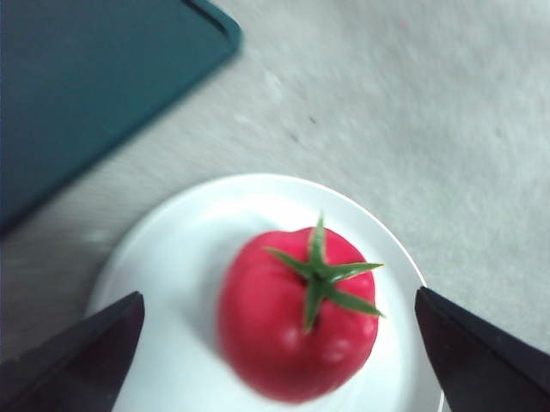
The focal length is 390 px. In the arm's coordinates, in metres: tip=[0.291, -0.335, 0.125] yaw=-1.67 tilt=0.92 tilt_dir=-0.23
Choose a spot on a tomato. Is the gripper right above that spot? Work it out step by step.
Tomato: at (298, 313)
Spot straight below the gripper: (266, 334)
Error right in the picture ≈ 0.013 m
Error up in the picture ≈ 0.008 m
Picture right, in the arm's axes = (cos(yaw), sin(yaw)) = (cos(-1.67), sin(-1.67)) = (-0.099, -0.995)
Picture up, in the arm's axes = (-sin(yaw), cos(yaw)) = (0.995, -0.099)
Move = error right · picture right + error up · picture up = 0.013 · (-0.099, -0.995) + 0.008 · (0.995, -0.099) = (0.007, -0.014) m
Target = tip + move = (0.291, -0.335) + (0.007, -0.014) = (0.298, -0.349) m
Length of the move = √(0.007² + (-0.014)²) = 0.016 m
Lined up (within 0.02 m)? 0.016 < 0.02, so yes
